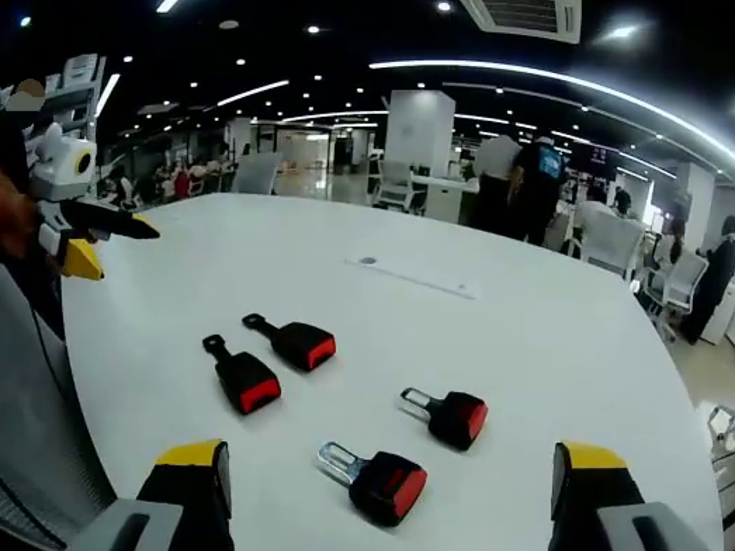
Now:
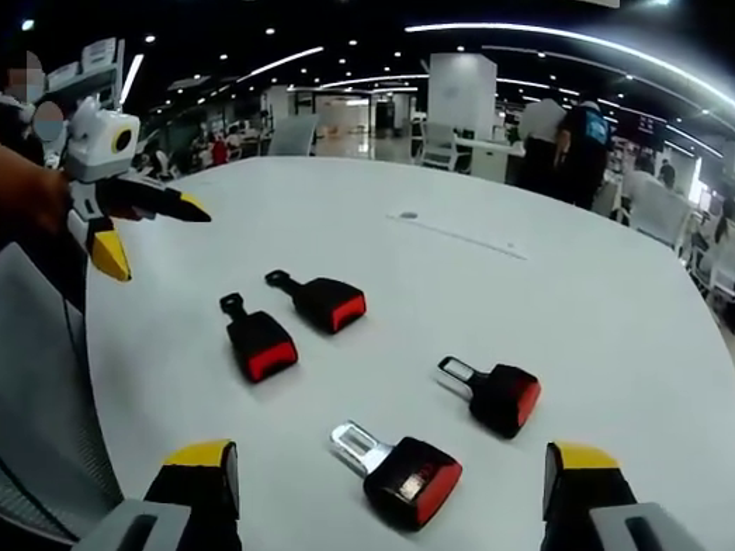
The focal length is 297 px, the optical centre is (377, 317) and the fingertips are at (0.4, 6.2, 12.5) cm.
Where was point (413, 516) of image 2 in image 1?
[392, 513]
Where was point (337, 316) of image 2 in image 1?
[312, 356]
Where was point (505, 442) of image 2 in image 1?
[460, 453]
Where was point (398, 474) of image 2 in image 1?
[376, 480]
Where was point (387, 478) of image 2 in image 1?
[367, 484]
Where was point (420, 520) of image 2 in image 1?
[398, 517]
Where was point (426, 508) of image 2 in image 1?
[401, 507]
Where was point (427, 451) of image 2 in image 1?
[399, 461]
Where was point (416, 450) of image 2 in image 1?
[389, 460]
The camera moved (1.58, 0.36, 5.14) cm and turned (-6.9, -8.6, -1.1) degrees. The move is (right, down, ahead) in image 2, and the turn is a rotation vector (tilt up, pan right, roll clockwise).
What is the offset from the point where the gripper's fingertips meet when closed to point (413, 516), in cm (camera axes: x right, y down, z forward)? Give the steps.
Match in image 1: (392, 513)
Lens distortion: large, but it has little effect on this depth
With the camera's turn undone = (392, 513) rotated by (6.9, 8.6, 1.1) degrees = (432, 469)
Disparity in y = 469 - 516 = -47 px
Pixels from centre = 469 - 317 = 152 px
Depth = (focal length · move down - pixels from centre · move ahead) / disparity = (297 · 0.36 - 152 · 5.14) / (-47) = (106.92 - 781.28) / (-47) = -674.36 / (-47) = 14.3 cm
Right of the camera ≈ 2.1 cm
Down from the camera ≈ 11.6 cm
From the fingertips = (right, down, depth) - fingertips = (2.1, 11.6, 14.3) - (0.4, 6.2, 12.5) = (1.7, 5.4, 1.8) cm
Is that point where the fingertips would close? no
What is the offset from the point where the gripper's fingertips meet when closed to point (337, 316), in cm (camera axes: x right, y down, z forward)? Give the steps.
Match in image 1: (312, 356)
Lens distortion: too large to triangulate
Depth ≈ 29.6 cm
Right of the camera = (x - centre x) · depth / focal length = (337 - 377) · 29.6 / 297 = -4.0 cm
Down from the camera = (y - centre y) · depth / focal length = (316 - 317) · 29.6 / 297 = -0.1 cm
From the fingertips = (right, down, depth) - fingertips = (-4.0, -0.1, 29.6) - (0.4, 6.2, 12.5) = (-4.4, -6.3, 17.1) cm
Is that point where the fingertips would close? no
